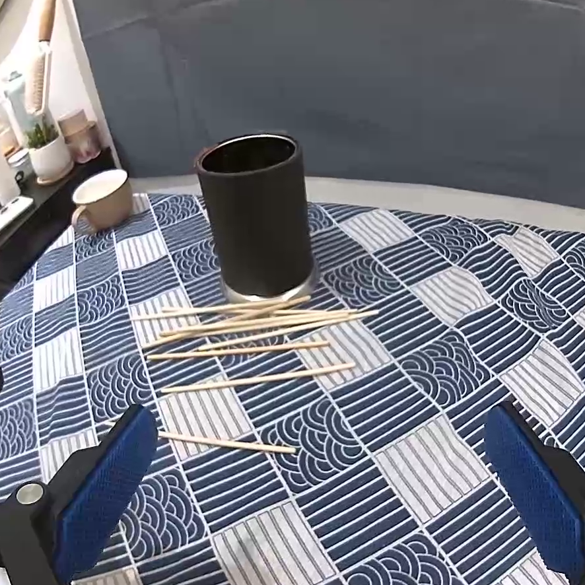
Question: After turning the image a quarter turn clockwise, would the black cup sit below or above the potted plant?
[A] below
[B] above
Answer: [A]

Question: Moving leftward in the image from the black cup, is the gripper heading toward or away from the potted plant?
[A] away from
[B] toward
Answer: [B]

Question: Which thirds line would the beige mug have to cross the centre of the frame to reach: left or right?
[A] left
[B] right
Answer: [B]

